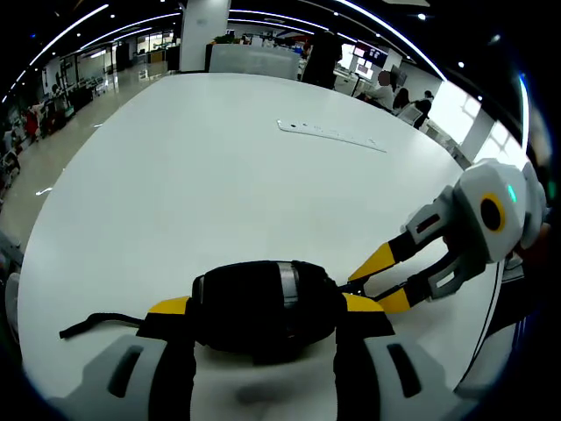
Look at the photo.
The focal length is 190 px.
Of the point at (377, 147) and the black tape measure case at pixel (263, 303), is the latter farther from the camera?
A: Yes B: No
B

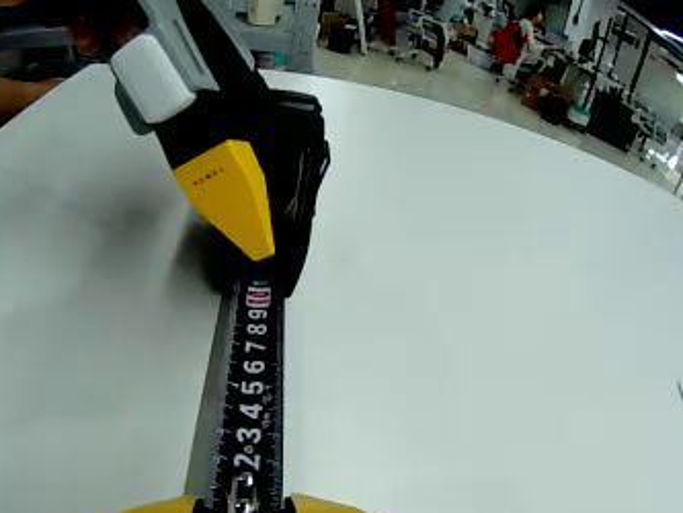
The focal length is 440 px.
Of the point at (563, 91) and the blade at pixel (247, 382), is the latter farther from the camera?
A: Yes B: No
B

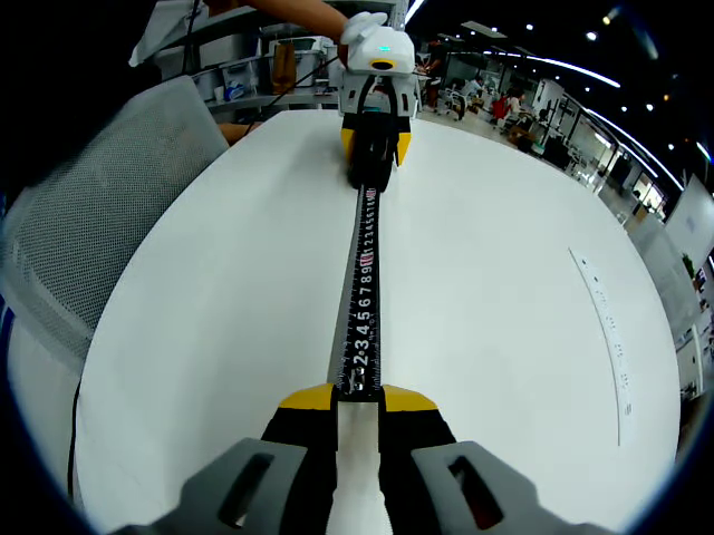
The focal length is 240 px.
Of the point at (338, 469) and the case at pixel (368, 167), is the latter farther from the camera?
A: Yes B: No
A

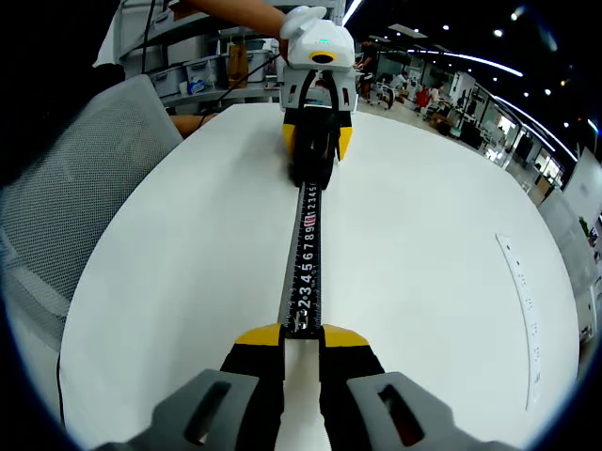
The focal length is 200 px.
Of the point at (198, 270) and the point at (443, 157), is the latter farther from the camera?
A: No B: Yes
B

